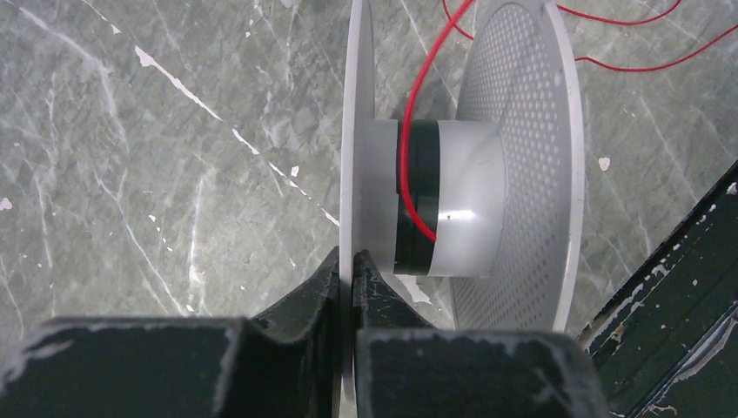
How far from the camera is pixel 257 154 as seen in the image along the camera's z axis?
0.310 meters

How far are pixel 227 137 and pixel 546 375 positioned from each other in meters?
0.319

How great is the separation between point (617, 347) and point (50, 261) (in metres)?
0.474

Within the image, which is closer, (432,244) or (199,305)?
(432,244)

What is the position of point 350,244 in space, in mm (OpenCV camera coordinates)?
(-5, 9, 109)

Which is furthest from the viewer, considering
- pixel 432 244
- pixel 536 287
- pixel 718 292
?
pixel 718 292

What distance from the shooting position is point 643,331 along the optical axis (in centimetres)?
28.6

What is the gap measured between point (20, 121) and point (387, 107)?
321 mm

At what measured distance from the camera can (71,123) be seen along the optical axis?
0.322 meters

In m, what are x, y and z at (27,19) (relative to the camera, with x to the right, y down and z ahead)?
(-0.297, -0.167, 0.326)

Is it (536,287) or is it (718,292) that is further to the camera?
(718,292)

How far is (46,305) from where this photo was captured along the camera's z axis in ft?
1.055

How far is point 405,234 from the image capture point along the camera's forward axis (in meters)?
0.161

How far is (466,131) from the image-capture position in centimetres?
16.7

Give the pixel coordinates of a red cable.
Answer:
[419,84]

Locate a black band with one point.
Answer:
[416, 196]

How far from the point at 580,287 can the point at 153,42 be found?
0.404 metres

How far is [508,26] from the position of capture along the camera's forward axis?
153 mm

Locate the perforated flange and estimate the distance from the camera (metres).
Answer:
(522, 157), 0.139 metres

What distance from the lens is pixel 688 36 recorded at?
0.939 ft
